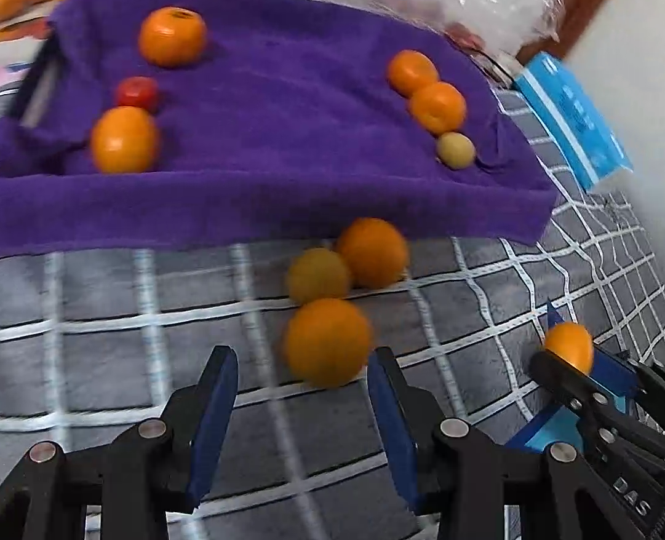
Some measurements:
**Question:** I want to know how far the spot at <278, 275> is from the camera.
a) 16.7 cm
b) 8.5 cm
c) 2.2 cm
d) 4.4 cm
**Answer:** a

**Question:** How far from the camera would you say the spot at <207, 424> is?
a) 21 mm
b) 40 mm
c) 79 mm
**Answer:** c

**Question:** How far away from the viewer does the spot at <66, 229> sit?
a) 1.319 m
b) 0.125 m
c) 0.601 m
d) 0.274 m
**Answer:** b

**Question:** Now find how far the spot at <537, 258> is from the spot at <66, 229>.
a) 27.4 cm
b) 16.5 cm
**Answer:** a

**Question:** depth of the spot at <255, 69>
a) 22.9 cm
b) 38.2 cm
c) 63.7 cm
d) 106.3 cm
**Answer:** a

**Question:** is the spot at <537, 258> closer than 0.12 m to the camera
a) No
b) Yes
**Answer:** a

